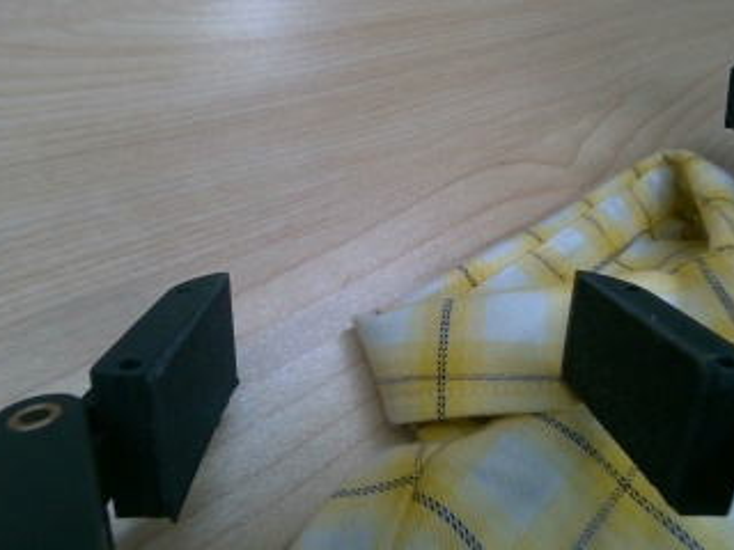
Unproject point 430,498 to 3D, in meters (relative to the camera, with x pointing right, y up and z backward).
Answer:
(0.012, -0.042, -0.095)

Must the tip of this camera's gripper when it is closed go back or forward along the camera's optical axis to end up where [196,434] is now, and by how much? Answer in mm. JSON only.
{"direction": "back", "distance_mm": 37}

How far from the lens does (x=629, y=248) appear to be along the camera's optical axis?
17.1 centimetres

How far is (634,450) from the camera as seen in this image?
7.8cm

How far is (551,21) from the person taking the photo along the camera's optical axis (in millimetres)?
234

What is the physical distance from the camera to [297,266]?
0.440 ft

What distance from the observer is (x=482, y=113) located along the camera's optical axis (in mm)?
188

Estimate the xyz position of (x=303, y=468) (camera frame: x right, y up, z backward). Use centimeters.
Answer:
(-1.4, -4.4, -11.1)

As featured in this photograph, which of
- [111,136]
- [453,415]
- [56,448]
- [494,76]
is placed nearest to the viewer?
[56,448]

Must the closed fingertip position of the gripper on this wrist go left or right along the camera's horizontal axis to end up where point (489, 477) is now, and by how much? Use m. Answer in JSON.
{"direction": "right", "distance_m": 0.019}

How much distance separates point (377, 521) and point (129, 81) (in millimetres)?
137

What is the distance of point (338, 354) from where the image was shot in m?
0.13

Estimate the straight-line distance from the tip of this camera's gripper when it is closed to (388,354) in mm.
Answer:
13

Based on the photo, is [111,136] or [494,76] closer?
[111,136]

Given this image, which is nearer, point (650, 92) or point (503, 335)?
point (503, 335)

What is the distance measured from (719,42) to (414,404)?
0.952 feet

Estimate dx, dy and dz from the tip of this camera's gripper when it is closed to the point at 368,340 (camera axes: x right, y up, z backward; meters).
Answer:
(-0.005, -0.009, -0.010)

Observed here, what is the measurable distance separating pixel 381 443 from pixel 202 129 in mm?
101

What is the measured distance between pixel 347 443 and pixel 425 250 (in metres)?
0.06

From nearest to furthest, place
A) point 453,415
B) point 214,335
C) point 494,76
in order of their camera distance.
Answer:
point 214,335 → point 453,415 → point 494,76

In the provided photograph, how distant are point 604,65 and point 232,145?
18.1 cm

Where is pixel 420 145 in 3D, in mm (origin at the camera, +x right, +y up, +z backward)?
(18, 44, -170)

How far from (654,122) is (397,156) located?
13.3 cm

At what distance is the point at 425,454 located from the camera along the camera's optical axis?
10.0 cm

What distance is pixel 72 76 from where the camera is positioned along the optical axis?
0.14 m

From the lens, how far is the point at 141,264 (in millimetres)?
121

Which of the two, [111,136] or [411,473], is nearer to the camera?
[411,473]
